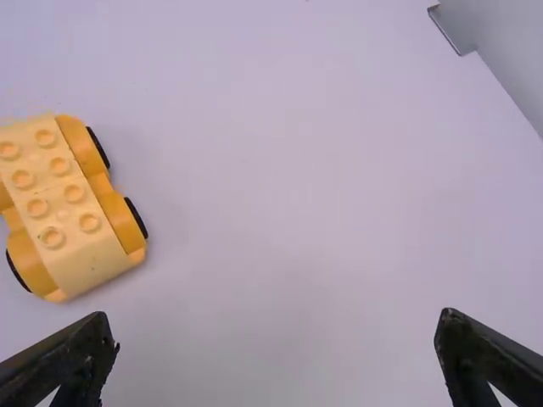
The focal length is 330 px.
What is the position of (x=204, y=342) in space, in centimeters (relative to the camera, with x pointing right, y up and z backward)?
(-4.0, -7.9, -19.3)

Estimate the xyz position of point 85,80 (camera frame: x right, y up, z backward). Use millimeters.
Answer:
(-124, 84, -218)

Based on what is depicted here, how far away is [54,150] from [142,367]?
0.400 feet

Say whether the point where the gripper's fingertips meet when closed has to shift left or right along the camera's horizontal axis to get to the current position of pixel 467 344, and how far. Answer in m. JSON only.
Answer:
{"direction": "right", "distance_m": 0.046}

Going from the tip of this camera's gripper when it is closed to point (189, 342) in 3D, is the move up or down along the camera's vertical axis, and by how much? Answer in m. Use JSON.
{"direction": "down", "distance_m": 0.043}

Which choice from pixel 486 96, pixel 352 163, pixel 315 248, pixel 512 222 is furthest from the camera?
pixel 486 96

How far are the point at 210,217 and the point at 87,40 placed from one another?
0.493 feet

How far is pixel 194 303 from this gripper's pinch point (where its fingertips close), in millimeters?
115

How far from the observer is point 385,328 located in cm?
23.0

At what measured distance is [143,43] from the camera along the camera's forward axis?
23.9 centimetres

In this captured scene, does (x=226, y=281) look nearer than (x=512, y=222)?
Yes

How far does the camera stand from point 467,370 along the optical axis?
0.08 m

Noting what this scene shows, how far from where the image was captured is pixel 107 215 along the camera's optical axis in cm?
16.6

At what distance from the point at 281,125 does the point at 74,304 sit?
17.9cm

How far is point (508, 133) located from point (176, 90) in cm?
32.6

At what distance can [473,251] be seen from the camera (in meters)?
0.28

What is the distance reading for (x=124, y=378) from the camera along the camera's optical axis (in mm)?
176

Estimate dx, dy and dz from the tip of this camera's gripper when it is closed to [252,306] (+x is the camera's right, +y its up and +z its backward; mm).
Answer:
(-13, -27, -112)

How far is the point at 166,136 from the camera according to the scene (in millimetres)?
223

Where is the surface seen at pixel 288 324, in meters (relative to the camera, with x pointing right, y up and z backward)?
(0.010, -0.074, -0.211)

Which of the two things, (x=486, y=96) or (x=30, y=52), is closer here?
(x=30, y=52)

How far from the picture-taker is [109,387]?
17.3cm

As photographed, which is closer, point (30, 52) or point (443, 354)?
point (443, 354)

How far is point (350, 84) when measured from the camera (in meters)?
0.29

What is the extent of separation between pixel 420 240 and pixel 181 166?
0.19m

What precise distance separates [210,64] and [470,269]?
262 millimetres

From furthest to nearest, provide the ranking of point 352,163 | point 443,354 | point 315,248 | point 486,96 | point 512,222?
point 486,96
point 512,222
point 352,163
point 315,248
point 443,354
